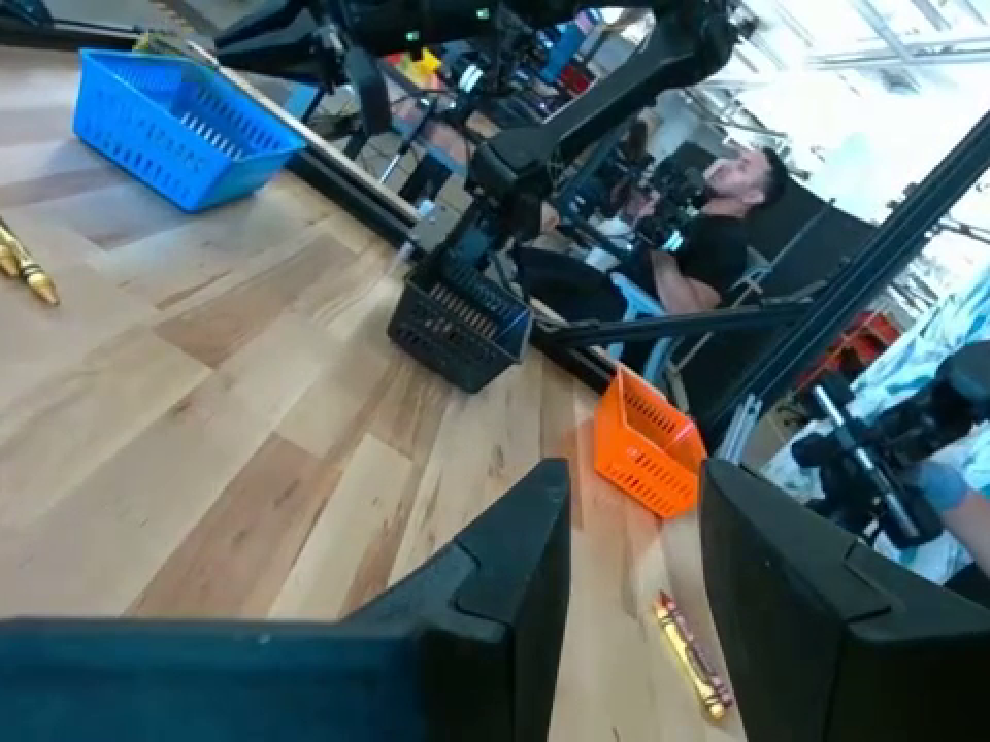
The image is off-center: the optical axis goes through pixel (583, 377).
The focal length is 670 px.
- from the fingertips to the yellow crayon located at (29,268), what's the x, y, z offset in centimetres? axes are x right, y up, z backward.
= (-28.3, 7.2, -21.6)
